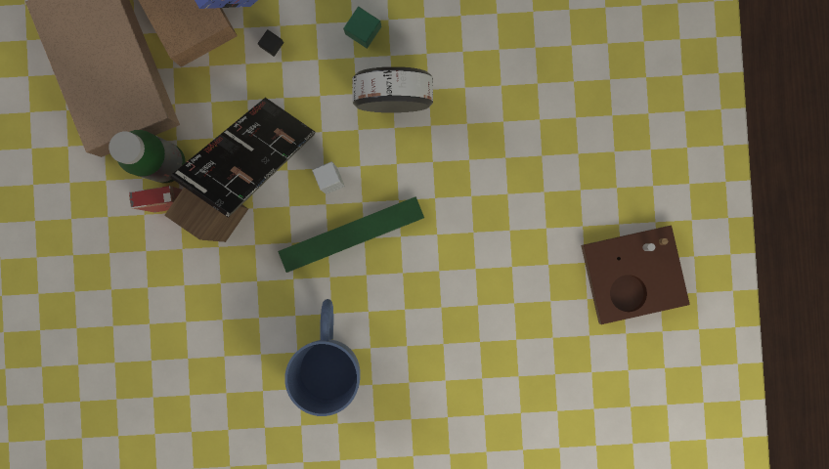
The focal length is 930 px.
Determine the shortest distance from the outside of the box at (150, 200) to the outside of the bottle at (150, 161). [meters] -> 0.013m.
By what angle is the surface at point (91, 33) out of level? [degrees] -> 0 deg.
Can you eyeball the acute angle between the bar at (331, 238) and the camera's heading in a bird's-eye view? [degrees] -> 70 deg.
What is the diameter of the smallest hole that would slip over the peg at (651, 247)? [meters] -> 0.008m.
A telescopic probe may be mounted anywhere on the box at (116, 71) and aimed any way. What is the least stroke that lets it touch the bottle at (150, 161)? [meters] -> 0.009m.
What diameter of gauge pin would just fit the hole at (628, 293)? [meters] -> 0.040m.
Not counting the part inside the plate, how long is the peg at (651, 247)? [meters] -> 0.022m.
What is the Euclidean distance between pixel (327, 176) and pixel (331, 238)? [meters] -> 0.085m.
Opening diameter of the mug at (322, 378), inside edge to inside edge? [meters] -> 0.071m.
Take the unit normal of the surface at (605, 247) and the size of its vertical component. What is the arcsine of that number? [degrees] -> 90 deg.
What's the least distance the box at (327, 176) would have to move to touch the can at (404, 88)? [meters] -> 0.064m.
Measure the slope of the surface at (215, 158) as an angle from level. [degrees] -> 49 deg.
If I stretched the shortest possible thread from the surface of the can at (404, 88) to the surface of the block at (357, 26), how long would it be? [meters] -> 0.037m.
